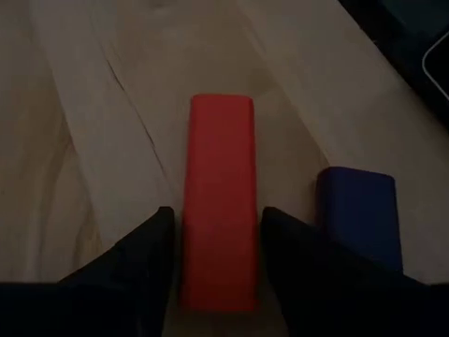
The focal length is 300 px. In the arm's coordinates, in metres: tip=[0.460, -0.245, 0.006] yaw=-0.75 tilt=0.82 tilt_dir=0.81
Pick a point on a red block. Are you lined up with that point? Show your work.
Red block: pixel (220, 271)
Going straight down, the gripper lands at: (221, 223)
Offset right in the picture: about -0.003 m
Offset up in the picture: about -0.019 m
Picture right, in the arm's axes = (cos(yaw), sin(yaw)) = (cos(-0.75), sin(-0.75)) = (0.732, -0.682)
Picture up, in the arm's axes = (-sin(yaw), cos(yaw)) = (0.682, 0.732)
Move = offset right * picture right + offset up * picture up = -0.003 * (0.732, -0.682) + (-0.019) * (0.682, 0.732) = (-0.015, -0.012) m
Target = tip + move = (0.460, -0.245) + (-0.015, -0.012) = (0.445, -0.257) m
Distance to move = sqrt((-0.015)^2 + (-0.012)^2) = 0.019 m
Lined up (within 0.02 m)? 0.019 < 0.02, so yes
